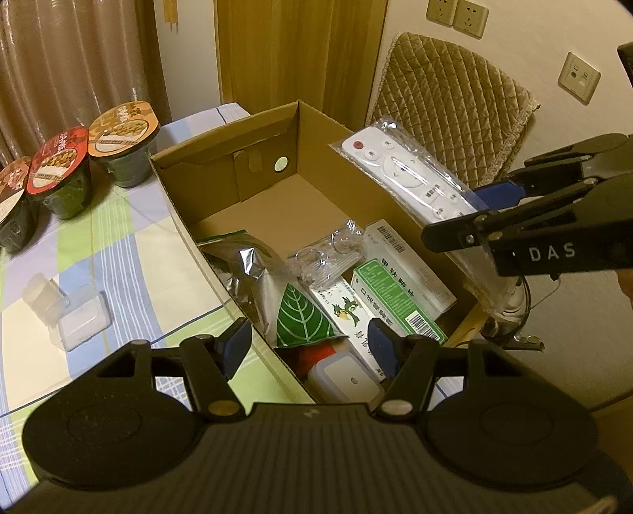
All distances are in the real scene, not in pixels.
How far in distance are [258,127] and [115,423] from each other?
35.1cm

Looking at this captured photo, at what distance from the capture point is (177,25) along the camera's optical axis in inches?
24.19

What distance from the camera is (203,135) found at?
11.71 inches

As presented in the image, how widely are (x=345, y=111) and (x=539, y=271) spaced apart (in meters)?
0.877

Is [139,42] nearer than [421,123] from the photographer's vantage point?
No

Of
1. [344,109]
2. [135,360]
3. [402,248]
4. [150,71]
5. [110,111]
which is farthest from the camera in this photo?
[150,71]

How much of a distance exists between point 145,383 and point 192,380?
13 millimetres

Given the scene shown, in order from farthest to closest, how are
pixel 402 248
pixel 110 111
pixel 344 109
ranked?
pixel 344 109
pixel 110 111
pixel 402 248

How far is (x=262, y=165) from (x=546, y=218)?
36.0 cm

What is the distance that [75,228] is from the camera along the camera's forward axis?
0.362 m

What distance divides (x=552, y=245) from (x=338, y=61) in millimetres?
795

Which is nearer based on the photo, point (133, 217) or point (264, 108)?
point (133, 217)

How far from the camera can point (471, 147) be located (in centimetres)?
58.4

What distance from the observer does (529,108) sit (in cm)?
42.4

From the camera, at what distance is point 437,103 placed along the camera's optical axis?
2.009ft

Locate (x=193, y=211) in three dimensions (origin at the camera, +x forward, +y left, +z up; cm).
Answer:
(36.4, 15.5, 5.4)

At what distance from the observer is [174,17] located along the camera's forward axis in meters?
0.590

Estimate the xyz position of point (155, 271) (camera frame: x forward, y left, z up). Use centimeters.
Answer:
(33.6, 19.7, -2.3)

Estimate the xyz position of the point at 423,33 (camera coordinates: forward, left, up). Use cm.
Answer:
(57.9, -29.7, 58.0)

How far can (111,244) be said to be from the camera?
352mm

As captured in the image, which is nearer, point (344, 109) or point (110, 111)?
point (110, 111)

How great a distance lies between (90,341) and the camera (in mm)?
269

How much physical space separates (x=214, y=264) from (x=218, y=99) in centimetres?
48.4
